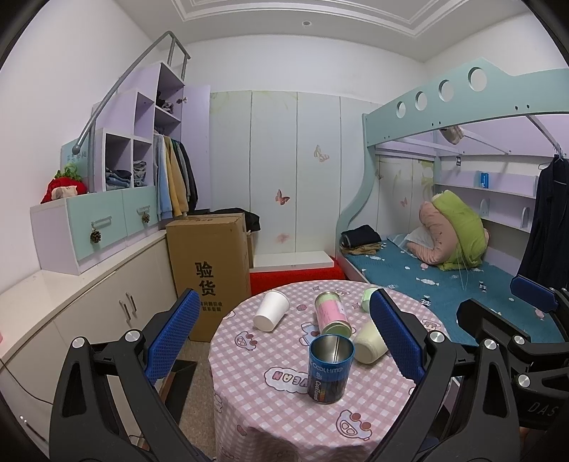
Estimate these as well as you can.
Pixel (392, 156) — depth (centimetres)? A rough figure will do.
184 cm.

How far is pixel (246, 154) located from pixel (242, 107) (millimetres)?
432 mm.

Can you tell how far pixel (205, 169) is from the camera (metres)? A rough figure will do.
1.66 m.

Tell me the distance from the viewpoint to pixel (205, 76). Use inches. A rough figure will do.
61 in.

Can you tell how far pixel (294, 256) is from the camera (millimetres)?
1861 mm.

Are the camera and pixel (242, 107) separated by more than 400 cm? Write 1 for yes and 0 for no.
0

